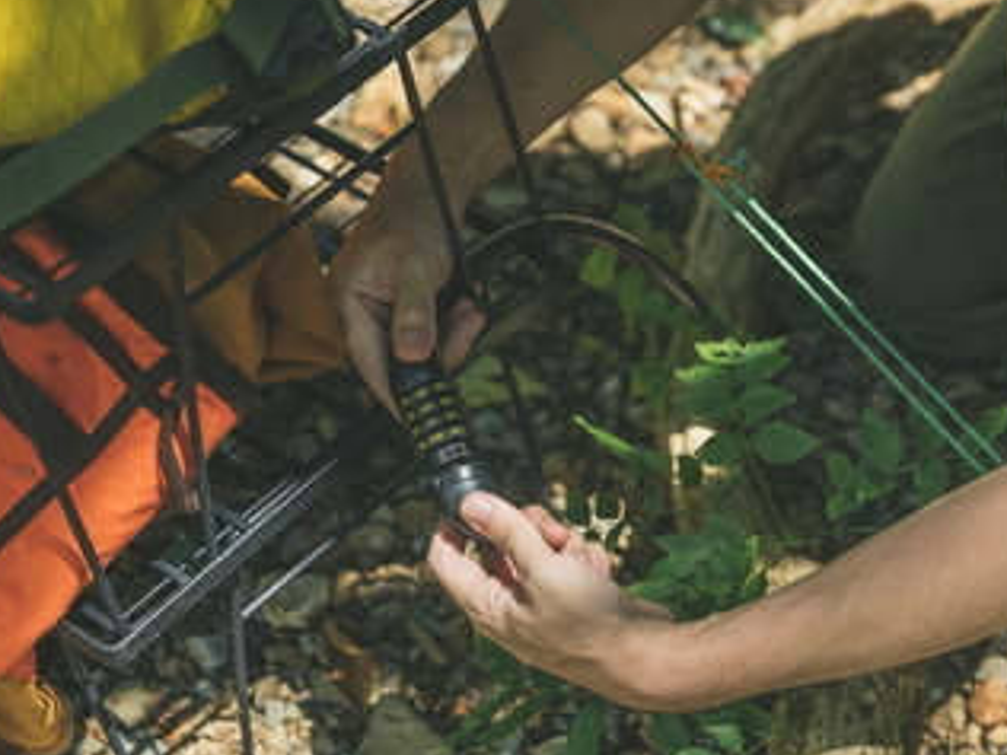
<question>What is the distance between the black cable lock seen at (441, 434) and point (546, 78), measured point to point?</question>
<answer>About 20.4cm</answer>
<question>Could you tell me how far apart the green plant seen at (718, 543) and point (227, 46) really are?</question>
<answer>About 32.4cm</answer>
<question>Range to the green plant seen at (718, 543)?</question>
<answer>About 103.4cm</answer>
<question>What's the range from the camera to the black cable lock?</question>
<answer>About 101.6cm</answer>
<question>Depth ordering question: point (546, 78) in front of point (227, 46) relative to the camera? (yes/no)</question>
<answer>No</answer>
